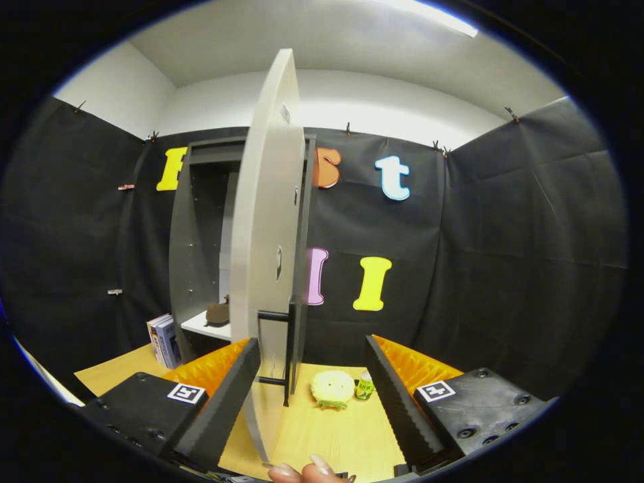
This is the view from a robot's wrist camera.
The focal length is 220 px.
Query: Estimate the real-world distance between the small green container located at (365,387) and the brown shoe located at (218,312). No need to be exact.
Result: 22 inches
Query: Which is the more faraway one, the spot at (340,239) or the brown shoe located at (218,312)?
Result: the spot at (340,239)
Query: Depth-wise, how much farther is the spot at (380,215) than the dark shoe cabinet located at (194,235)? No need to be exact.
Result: 14 inches
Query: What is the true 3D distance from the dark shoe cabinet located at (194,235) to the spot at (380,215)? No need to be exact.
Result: 30 inches
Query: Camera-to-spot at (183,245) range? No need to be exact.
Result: 22 inches
